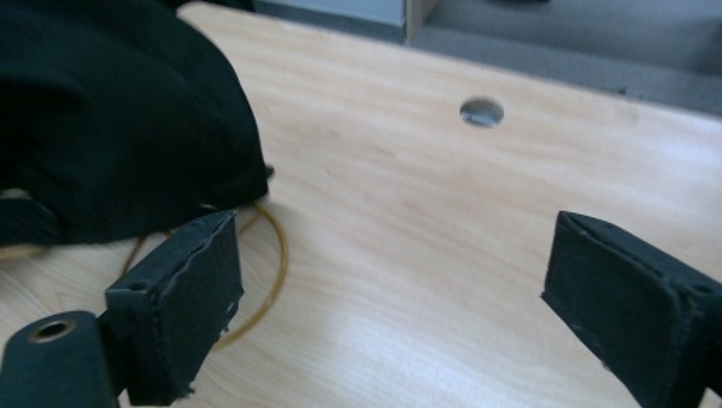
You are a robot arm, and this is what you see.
<question>Report the depth value at the round grey grommet at pixel (482, 111). (in cm) Reply in plain English.</question>
<answer>The depth is 44.1 centimeters.</answer>
<question>Distance of the spot at (271, 215) from the lens, in cm? Reply in plain English.</question>
<answer>I'd say 37.6 centimeters.</answer>
<question>Of the two, the cap at pixel (109, 109) and the spot at (395, 21), which is closest to the camera? Reply in plain English.</question>
<answer>That's the cap at pixel (109, 109).</answer>
<question>Check whether the distance from the camera to the spot at (62, 259) is below 20 centimeters. Yes or no?</question>
<answer>No.</answer>
<question>The spot at (561, 354) or the spot at (363, 141), farther from camera? Reply in plain English.</question>
<answer>The more distant is the spot at (363, 141).</answer>
